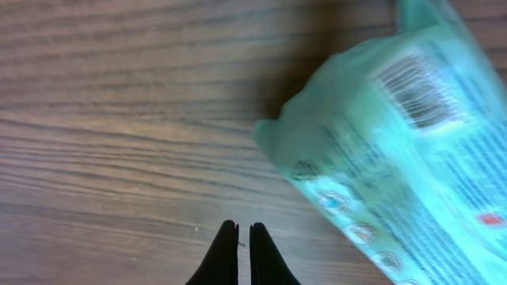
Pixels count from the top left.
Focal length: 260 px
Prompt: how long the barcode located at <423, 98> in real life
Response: It comes to about 3 centimetres.

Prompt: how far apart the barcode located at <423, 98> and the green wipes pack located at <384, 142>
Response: Looks like 2 centimetres.

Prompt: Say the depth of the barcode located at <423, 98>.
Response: Depth: 8 centimetres.

